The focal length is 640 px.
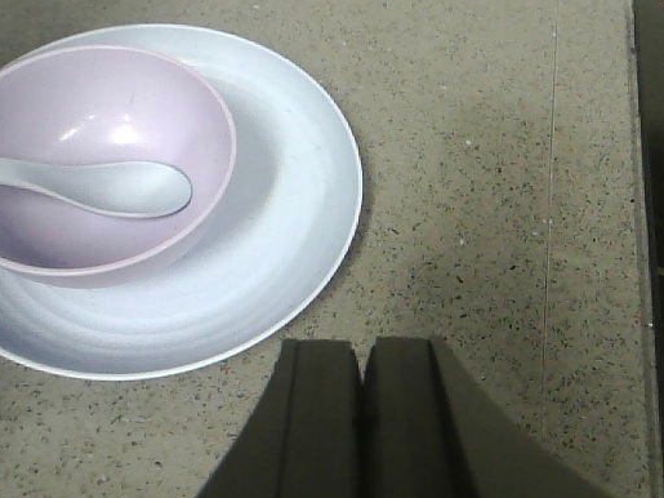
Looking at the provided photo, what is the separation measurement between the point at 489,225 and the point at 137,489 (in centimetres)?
22.8

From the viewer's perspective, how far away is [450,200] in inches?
14.92

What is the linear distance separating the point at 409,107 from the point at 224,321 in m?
0.19

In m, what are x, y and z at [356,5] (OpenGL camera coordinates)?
(0.018, 0.179, -0.461)

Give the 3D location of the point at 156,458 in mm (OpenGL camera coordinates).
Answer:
(-77, -93, -295)

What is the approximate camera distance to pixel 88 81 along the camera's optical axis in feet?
1.12

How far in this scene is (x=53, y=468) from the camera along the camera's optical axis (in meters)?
0.29

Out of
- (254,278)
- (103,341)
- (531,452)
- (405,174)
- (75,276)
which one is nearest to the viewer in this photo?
(531,452)

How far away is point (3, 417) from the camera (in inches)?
11.76

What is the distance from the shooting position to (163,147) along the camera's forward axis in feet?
1.18

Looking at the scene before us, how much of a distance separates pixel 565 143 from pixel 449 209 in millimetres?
101

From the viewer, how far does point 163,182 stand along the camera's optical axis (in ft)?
1.16

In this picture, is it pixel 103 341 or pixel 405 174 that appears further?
pixel 405 174

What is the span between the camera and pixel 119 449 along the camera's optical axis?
295mm

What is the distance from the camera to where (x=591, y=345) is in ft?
1.11

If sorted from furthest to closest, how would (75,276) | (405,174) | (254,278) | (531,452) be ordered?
(405,174), (254,278), (75,276), (531,452)

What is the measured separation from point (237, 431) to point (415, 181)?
0.577ft

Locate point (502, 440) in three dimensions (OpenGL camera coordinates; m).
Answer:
(0.021, -0.024, -0.082)

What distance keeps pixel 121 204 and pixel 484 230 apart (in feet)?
0.66

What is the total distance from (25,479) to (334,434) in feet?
0.82

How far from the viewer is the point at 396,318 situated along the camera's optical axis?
33.8 cm

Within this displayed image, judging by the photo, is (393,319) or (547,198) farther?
(547,198)
